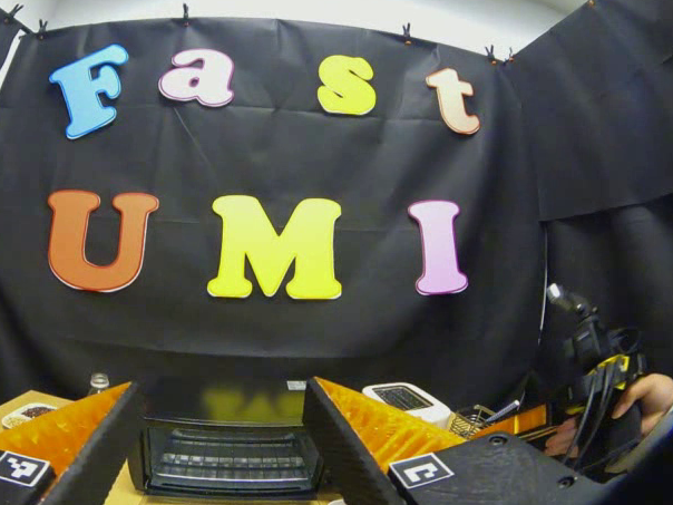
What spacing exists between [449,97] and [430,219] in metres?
0.473

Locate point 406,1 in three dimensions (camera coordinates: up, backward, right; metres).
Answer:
(1.148, -1.132, 0.400)

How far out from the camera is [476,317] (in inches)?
36.96

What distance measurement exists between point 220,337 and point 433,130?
88.4 cm

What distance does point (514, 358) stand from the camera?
917 millimetres

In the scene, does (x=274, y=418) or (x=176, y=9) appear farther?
(x=176, y=9)

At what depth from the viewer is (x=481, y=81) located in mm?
1045

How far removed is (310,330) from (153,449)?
51.1 cm

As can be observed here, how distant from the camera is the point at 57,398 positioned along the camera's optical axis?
0.625m

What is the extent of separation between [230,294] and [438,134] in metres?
0.789

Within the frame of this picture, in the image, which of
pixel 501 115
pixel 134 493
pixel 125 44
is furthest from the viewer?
pixel 501 115

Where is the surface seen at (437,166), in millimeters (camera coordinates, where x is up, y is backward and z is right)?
(271, -992, 308)

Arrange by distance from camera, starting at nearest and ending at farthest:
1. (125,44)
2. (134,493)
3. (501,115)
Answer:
(134,493) → (125,44) → (501,115)

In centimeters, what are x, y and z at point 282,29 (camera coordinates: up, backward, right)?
(83.2, -96.0, -12.0)

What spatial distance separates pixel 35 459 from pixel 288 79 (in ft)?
3.625

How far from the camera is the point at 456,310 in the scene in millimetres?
940

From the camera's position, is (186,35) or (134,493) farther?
(186,35)

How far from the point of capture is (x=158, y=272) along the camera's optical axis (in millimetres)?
781

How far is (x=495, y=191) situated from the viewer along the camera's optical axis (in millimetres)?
1001

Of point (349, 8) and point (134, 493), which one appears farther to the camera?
point (349, 8)

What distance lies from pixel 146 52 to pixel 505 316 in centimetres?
136.4

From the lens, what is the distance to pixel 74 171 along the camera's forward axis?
71.6 centimetres

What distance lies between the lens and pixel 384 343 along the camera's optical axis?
35.03 inches
